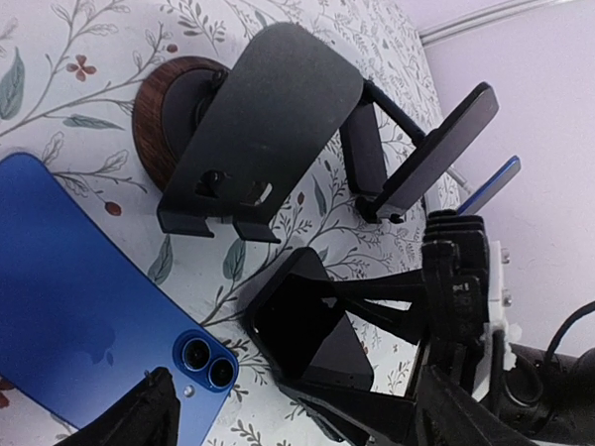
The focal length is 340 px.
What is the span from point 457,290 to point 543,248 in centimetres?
64.3

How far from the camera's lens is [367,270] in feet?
0.960

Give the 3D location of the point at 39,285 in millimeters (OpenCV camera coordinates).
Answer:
(-94, 23, 97)

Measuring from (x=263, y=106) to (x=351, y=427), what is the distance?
0.572 ft

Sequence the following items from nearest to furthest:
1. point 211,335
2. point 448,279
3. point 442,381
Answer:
1. point 442,381
2. point 448,279
3. point 211,335

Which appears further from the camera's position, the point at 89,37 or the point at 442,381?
the point at 89,37

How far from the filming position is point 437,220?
126 mm

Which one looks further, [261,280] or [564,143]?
[564,143]

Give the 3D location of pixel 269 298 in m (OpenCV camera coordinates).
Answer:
(-0.015, 0.042, 0.182)

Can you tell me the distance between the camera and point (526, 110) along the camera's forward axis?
0.587 metres

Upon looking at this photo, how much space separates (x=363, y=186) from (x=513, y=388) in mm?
203

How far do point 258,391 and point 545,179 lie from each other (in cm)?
68.9

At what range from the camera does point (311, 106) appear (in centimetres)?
14.4

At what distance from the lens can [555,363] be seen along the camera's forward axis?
0.477ft

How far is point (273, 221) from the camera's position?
0.687ft

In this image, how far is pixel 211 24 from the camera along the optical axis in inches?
7.51

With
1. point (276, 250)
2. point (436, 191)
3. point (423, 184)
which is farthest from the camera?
point (436, 191)

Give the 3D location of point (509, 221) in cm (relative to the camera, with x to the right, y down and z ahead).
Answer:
(44.8, -0.2, 62.1)

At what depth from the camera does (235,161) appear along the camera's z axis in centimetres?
14.5

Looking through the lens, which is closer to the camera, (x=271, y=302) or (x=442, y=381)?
(x=442, y=381)

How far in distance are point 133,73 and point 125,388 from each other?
0.147 metres

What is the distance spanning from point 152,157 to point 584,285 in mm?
765

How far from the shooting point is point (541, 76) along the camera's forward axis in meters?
0.556
